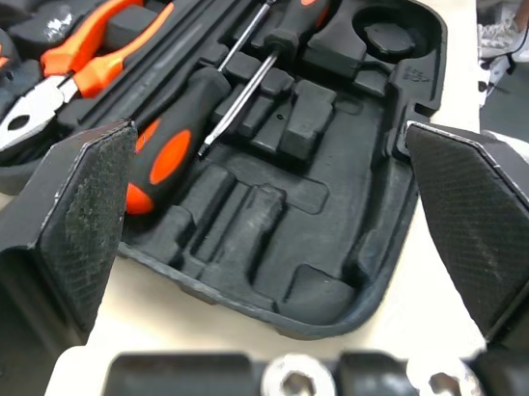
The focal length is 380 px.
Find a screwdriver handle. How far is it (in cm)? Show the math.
Position in the image: (307, 8)
Endpoints: (286, 10), (314, 29)
Span in pixels = sqrt((314 - 286)^2 + (29 - 10)^2) = 34 px
Real span ≈ 2.3 cm
Depth = focal length * real span / span in pixels = 380 * 2.3 / 34 = 25.7 cm
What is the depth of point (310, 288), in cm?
16.8
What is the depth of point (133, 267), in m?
0.177
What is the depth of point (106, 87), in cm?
19.2
